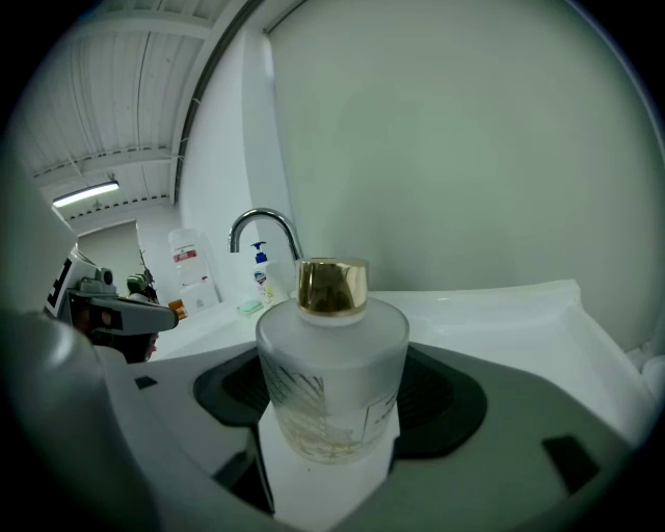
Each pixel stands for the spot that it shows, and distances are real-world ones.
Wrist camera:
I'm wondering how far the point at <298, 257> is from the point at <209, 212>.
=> I'd say 37 in.
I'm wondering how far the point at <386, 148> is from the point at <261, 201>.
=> I'd say 18 in.
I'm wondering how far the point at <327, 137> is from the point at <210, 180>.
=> I'd say 30 in.
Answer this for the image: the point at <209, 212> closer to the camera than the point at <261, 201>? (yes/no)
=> no
